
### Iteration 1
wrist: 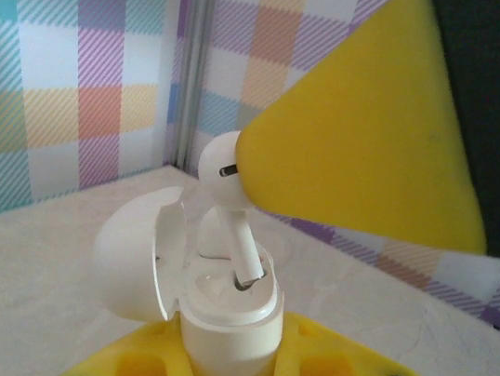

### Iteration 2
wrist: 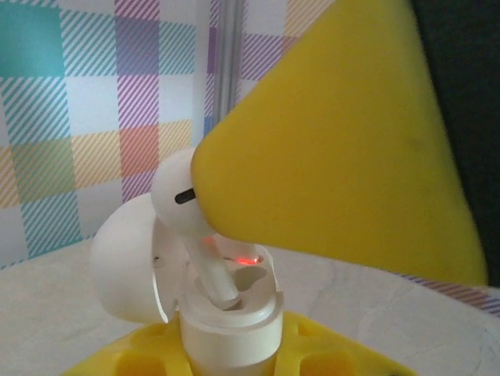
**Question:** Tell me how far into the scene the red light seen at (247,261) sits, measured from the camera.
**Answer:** 0.082 meters

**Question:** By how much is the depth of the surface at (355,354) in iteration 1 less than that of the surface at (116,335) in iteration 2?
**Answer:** 0.334 meters

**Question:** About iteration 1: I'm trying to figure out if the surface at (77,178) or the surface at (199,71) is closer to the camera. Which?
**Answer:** the surface at (77,178)

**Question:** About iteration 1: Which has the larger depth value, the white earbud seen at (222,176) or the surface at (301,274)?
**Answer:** the surface at (301,274)

